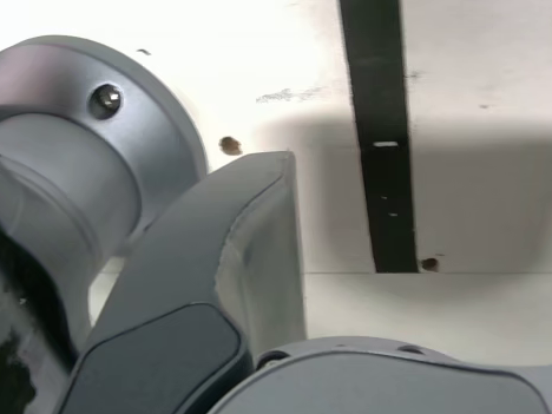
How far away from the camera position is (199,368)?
65mm

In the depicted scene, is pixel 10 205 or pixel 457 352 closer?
pixel 10 205

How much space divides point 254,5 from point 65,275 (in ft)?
0.35

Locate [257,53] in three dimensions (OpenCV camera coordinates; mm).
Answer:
(-7, -55, 165)

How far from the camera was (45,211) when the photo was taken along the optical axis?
146mm

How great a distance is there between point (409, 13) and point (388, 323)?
15.3cm

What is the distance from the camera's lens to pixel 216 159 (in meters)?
0.20

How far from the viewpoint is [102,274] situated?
10.23 inches

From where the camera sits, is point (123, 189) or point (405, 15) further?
point (123, 189)

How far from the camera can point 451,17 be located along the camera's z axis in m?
0.14

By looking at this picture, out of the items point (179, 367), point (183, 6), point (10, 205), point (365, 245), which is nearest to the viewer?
point (179, 367)

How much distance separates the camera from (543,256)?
0.627 feet

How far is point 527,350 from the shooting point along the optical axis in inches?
8.93

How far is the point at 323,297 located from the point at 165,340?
0.17 metres

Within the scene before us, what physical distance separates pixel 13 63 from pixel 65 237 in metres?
0.07

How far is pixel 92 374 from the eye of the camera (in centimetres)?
6.8

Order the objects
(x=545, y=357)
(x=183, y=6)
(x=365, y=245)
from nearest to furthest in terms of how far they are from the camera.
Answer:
(x=183, y=6) → (x=365, y=245) → (x=545, y=357)

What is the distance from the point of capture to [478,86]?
15.5 cm

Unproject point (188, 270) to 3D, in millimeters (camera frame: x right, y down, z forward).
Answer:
(-15, 11, 82)

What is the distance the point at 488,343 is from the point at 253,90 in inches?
6.77

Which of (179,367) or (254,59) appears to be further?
(254,59)

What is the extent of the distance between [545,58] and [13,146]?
0.18 metres

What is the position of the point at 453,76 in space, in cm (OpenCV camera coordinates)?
(6.1, -4.5, 15.5)
